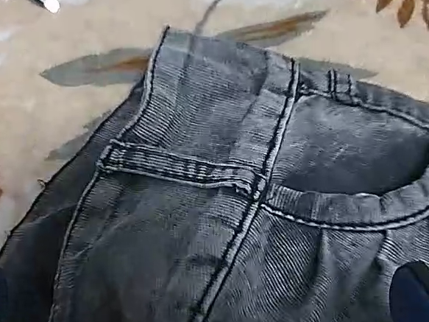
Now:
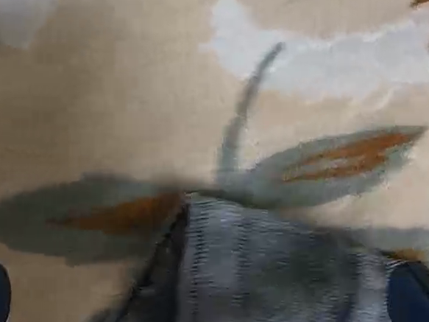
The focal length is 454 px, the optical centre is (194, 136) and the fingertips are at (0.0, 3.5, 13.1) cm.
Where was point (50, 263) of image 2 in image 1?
[83, 89]
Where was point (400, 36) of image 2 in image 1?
out of view
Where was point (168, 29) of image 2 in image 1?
out of view
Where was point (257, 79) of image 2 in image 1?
[217, 1]
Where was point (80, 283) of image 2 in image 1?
[101, 95]
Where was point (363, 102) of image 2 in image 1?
[283, 5]
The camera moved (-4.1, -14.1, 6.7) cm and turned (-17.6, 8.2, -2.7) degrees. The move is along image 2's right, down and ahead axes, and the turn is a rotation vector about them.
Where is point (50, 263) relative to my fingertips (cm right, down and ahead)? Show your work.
In image 1: (83, 89)
Lens distortion: large, but it mostly cancels out here
Corrected for the turn = (83, 89) rotated by (17.6, -8.2, 2.7) degrees = (3, -76)
Shift in y = -76 - 263 = -339 px
Pixels from centre = -76 - 136 = -212 px
Depth = (focal length * move down - pixels from centre * move ahead) / shift = (454 * (-14.1) - (-212) * 6.7) / (-339) = (-6401.4 - (-1420.4)) / (-339) = -4981 / (-339) = 14.7 cm
Right of the camera: about -5.0 cm
Down from the camera: about 4.4 cm
From the fingertips = (right, down, depth) - fingertips = (-5.0, 4.4, 14.7) - (0.0, 3.5, 13.1) = (-5.0, 0.9, 1.6) cm
Between the fingers? maybe
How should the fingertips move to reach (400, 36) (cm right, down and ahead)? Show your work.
In image 1: out of view, so can't triangulate
Depth by eye: about 17.7 cm
Right of the camera: about 8.8 cm
Down from the camera: about -4.3 cm
From the fingertips = (right, down, depth) - fingertips = (8.8, -4.3, 17.7) - (0.0, 3.5, 13.1) = (8.8, -7.8, 4.6) cm
Between the fingers? no
